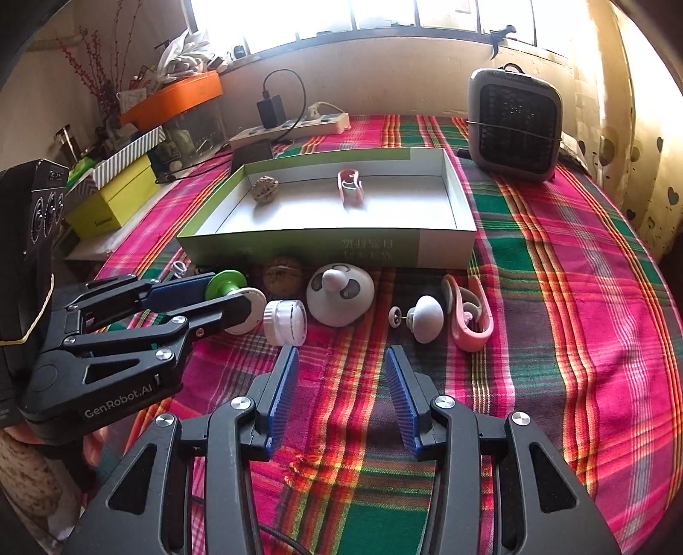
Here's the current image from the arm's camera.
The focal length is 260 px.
The spot at pixel <267, 325> is more remote from the camera than the spot at pixel <275, 412> by 66 mm.
Measured point to point, the spot at pixel <271, 322> and the spot at pixel <267, 325> are 3 mm apart.
The actual distance between the spot at pixel <302, 439> and the spot at pixel <256, 384> is close to 53 mm.
